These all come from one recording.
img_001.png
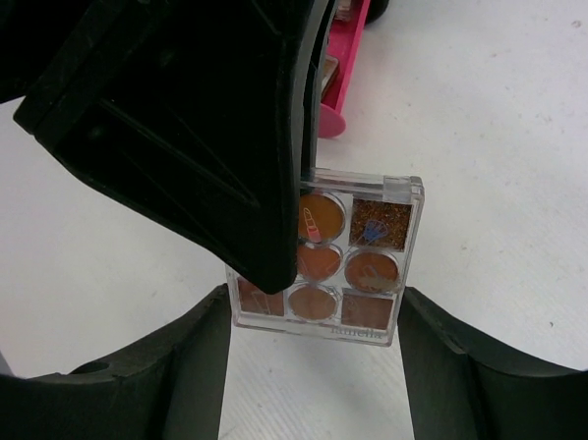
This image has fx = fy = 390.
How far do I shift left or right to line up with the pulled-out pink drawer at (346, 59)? right 27 mm
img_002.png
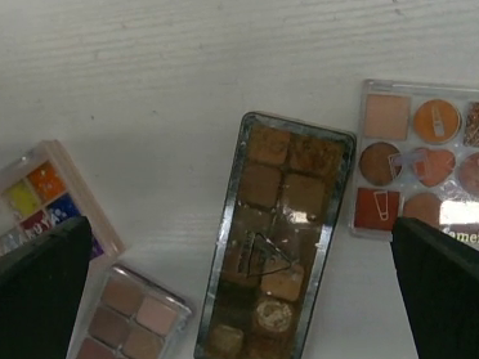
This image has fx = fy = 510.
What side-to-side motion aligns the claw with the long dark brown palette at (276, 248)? right 17 mm
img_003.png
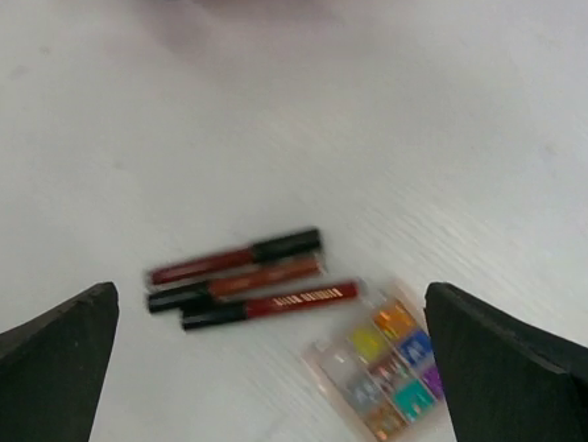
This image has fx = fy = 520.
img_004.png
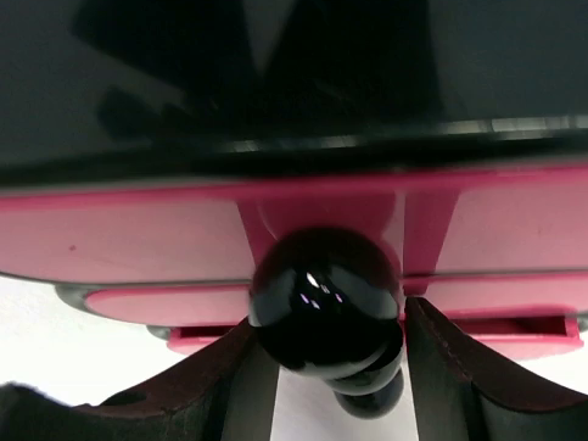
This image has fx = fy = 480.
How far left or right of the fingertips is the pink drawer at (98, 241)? left 52 mm
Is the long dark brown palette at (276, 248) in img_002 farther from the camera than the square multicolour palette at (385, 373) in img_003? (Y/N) N
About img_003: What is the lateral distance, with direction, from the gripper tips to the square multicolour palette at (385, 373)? right 61 mm
